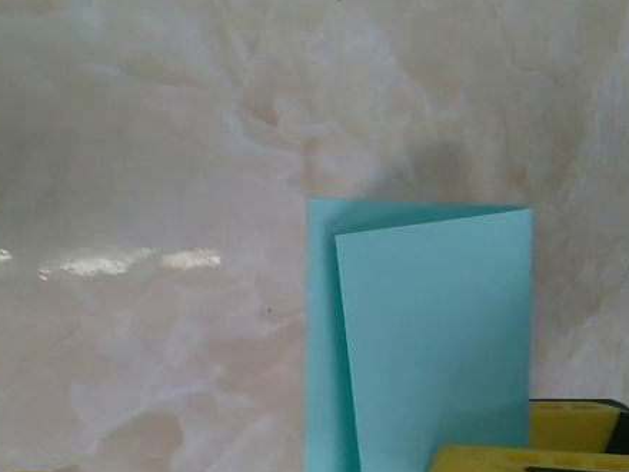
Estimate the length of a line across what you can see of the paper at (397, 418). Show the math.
Physical size ≈ 7.9 cm
Edges: (305, 417), (527, 421)
Size in pixels = √((527 − 305)² + (421 − 417)²) = 222 px
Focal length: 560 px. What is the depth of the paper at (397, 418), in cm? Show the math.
Depth = focal length × physical size / size in pixels = 560 × 7.9 / 222 = 19.9 cm
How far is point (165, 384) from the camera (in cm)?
15.6
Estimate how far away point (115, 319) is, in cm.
14.5
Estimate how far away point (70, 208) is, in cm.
13.5
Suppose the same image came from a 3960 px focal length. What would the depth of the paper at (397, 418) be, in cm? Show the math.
Depth = focal length × physical size / size in pixels = 3960 × 7.9 / 222 = 140.9 cm
